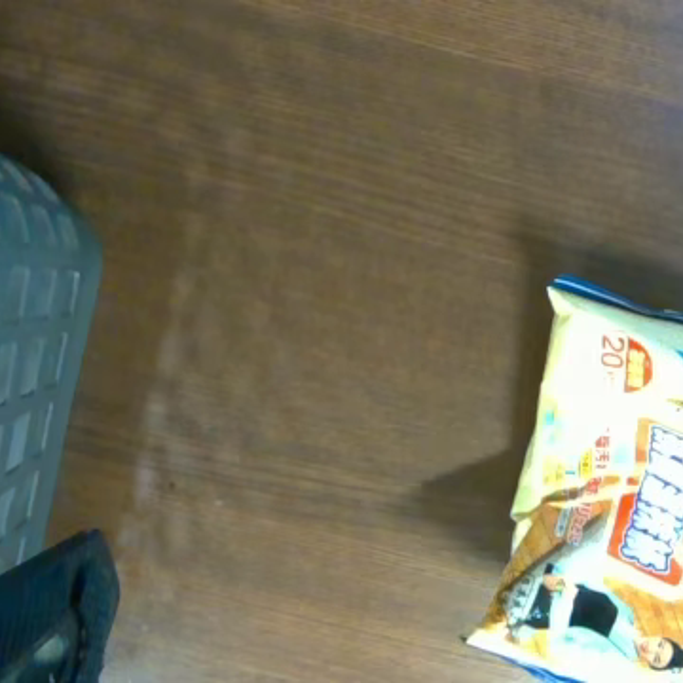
Does reaching the packet at (604, 609) mean moving the hand left or right?
=> Right
Going 3 in along the direction the fingers point: short of the packet at (604, 609) still?
=> Yes
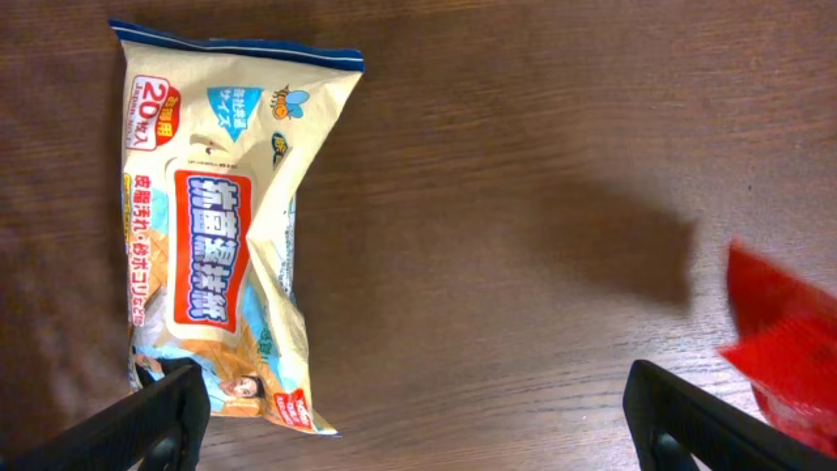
Does reaching the packet at (233, 104) mean moving the hand left or right?
=> Left
Going 7 in along the direction the fingers point: short of the packet at (233, 104) still?
=> No
